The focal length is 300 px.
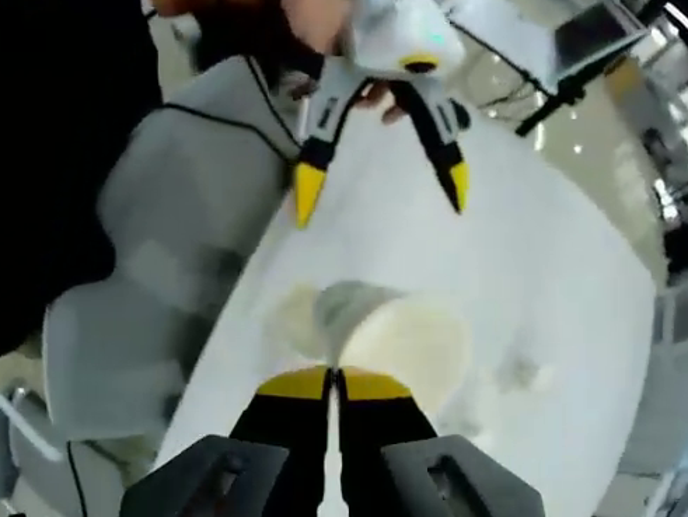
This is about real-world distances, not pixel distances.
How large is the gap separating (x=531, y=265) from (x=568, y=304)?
5.46 inches

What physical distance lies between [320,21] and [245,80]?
4.78 inches

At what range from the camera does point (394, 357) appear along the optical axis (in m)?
0.137

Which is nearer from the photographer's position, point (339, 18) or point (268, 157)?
point (339, 18)

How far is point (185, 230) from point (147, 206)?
5.9 cm

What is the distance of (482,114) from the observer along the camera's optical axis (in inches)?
20.02

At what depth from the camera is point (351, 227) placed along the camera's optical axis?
38.8cm

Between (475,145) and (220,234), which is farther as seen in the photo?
(475,145)

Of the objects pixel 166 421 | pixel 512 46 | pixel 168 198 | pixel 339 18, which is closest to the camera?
pixel 339 18

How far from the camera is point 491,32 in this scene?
38.0 cm

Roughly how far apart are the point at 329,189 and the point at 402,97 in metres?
0.185

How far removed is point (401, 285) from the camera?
0.387 m

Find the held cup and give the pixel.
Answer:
(407, 341)

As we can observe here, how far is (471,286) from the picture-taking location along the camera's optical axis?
0.413 metres

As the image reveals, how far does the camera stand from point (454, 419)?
0.354 meters

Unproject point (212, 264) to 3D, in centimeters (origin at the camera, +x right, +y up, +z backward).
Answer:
(-15.9, -0.9, -33.6)

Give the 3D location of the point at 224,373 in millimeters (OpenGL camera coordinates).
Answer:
(-138, -138, -313)

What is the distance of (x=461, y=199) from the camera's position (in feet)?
0.830
